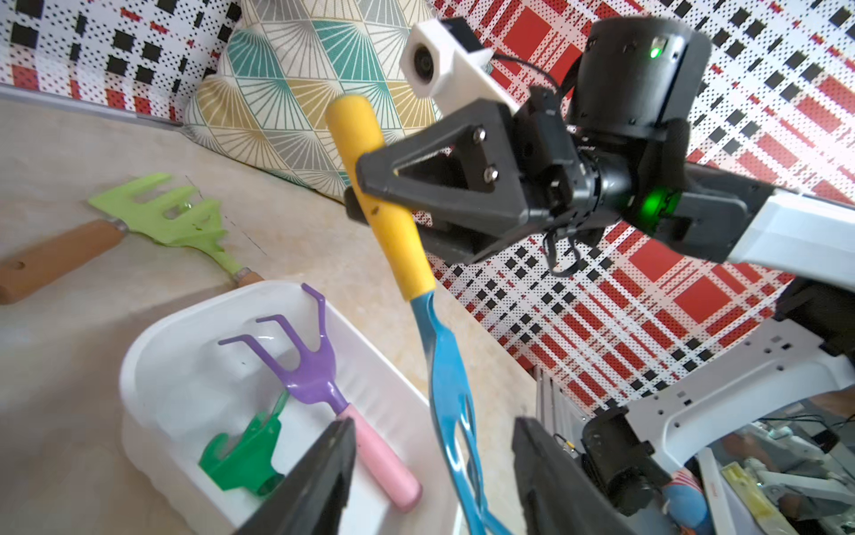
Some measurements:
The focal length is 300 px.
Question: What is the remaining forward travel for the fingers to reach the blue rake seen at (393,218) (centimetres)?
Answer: 7.4

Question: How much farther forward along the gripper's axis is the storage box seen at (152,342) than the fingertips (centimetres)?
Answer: 8.0

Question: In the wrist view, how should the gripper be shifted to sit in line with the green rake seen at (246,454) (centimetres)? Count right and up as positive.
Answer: (-13.2, -12.0)

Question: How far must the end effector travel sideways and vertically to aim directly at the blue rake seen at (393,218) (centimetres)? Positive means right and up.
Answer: (-1.8, 4.2)

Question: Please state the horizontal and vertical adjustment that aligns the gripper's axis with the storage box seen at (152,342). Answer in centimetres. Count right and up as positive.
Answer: (-16.9, -3.3)

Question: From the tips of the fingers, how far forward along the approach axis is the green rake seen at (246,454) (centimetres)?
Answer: 7.0

